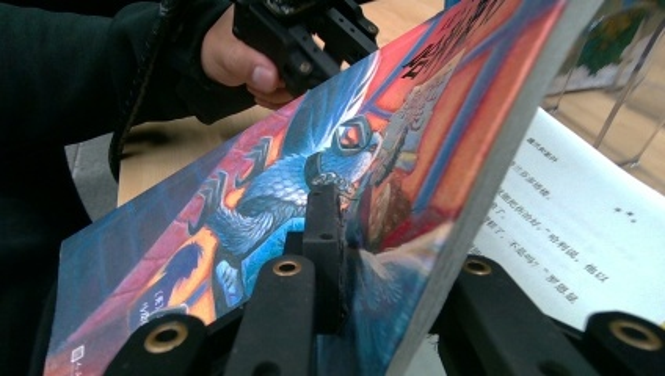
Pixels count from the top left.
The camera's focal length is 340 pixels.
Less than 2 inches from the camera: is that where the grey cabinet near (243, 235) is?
I can't answer that: there isn't a grey cabinet in the photo.
Which one is more distant from the lens: pixel (635, 101) or pixel (24, 122)?
Pixel (24, 122).
